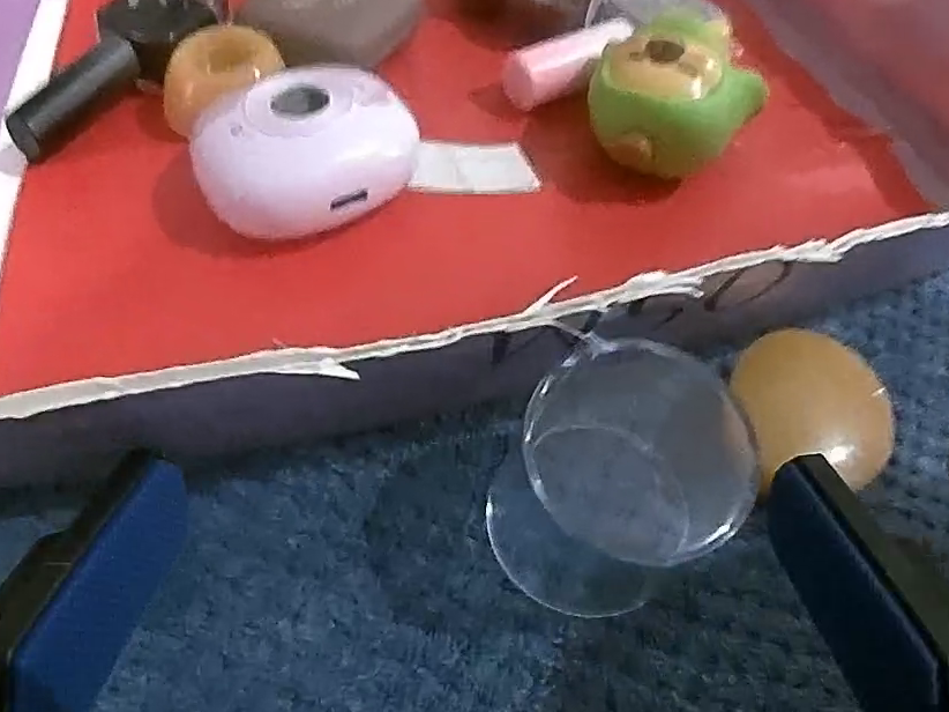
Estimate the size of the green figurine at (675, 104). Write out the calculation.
Real size ≈ 3.8 cm
Opposite edges: (628, 39), (715, 159)
Apparent size = √((715 - 628)² + (159 - 39)²) = 148 px
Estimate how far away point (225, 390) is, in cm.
9.8
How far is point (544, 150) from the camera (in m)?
0.19
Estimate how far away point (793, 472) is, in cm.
9.9
